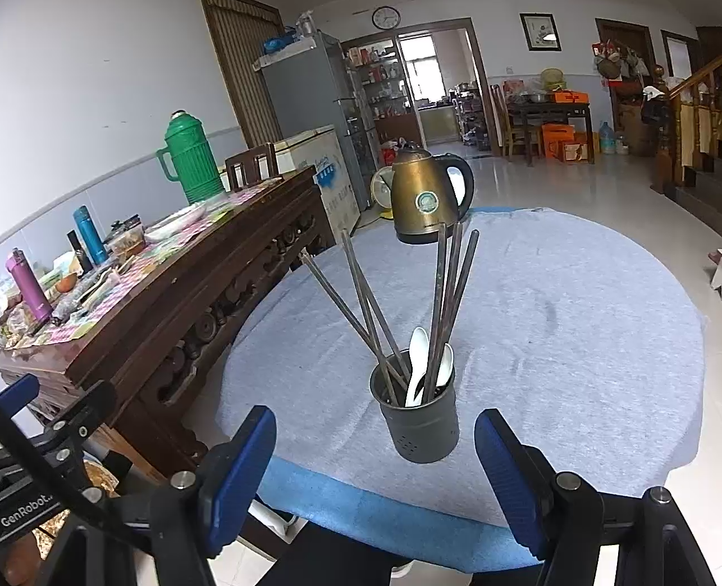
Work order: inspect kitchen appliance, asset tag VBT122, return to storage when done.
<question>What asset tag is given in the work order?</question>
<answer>The asset tag is VBT122.</answer>
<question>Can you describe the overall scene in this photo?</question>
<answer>A round table covered with a greyish-blue cloth stands in a home, with a utensil cup and a gold-coloured electric kettle on it. To the left is a carved dark wooden table crowded with items, including a green thermos jug. A fridge, a doorway to another room and a staircase are visible in the background.</answer>
<question>Distance of the light blue cloth near 563,328 from the lens? (in inches)</question>
<answer>17.2</answer>
<question>In the actual world, the spot at pixel 540,388 is how far from the spot at pixel 579,438? (in inches)</question>
<answer>3.4</answer>
<question>How far is the dark grey utensil cup near 421,426 located from the light blue cloth near 563,328? (in inches)</question>
<answer>11.3</answer>
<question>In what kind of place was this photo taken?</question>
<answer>It was taken indoors, in what looks like a home's dining area.</answer>
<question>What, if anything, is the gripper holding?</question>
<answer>The gripper is not holding anything.</answer>
<question>Which lies at a shorter distance from the camera: the spot at pixel 579,438 or the spot at pixel 362,549?</question>
<answer>spot at pixel 579,438</answer>
